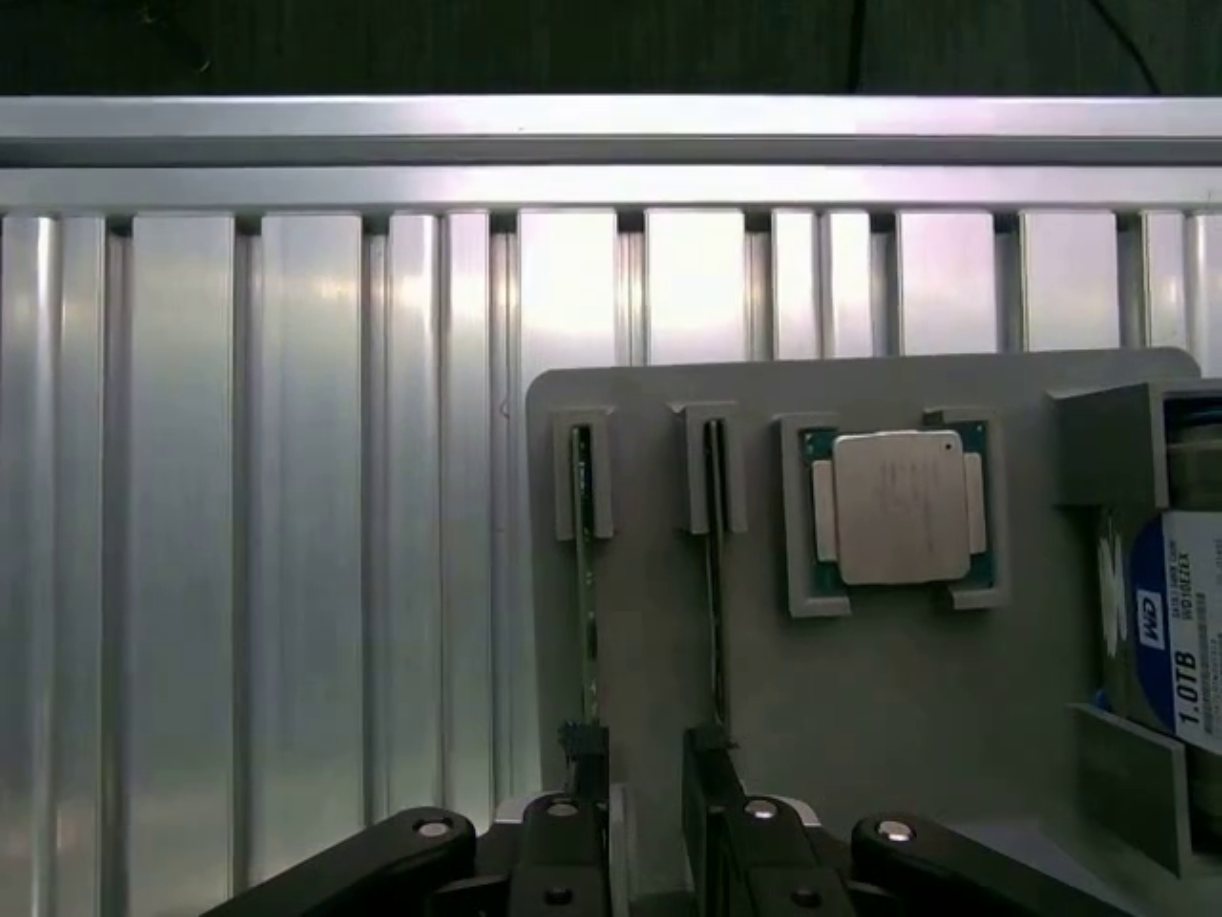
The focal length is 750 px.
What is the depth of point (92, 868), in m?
0.22
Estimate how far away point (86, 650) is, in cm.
22.6
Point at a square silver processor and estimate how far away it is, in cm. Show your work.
Pixel: (898, 495)
Opposite edges: (815, 511), (981, 504)
Size in the image = √((981 - 815)² + (511 - 504)²) = 166 px
Real size ≈ 4.8 cm
Depth = focal length · real size / size in the image = 750 · 4.8 / 166 = 21.7 cm
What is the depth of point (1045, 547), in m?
0.23
